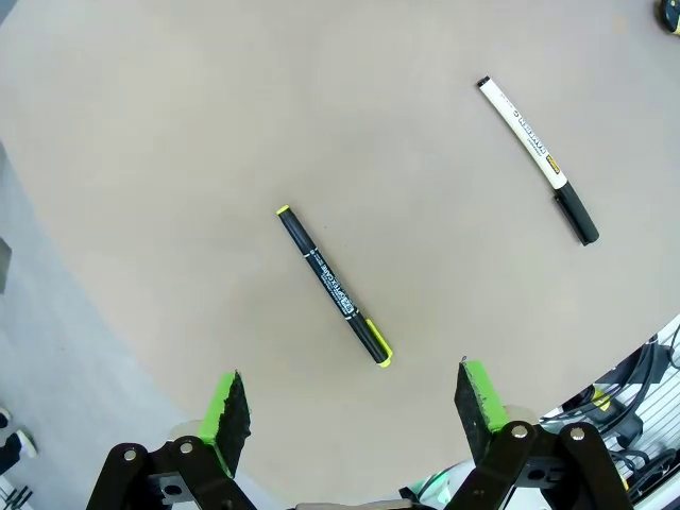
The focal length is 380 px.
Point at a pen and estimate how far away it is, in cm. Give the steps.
Position in the image: (333, 285)
Endpoints: (279, 209), (389, 364)
Apparent size = √((389 − 279)² + (364 − 209)²) = 190 px
Physical size ≈ 13.4 cm
Depth = focal length × physical size / apparent size = 380 × 13.4 / 190 = 26.8 cm
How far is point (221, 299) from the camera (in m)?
0.271
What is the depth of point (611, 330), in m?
0.271
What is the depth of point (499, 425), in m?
0.100
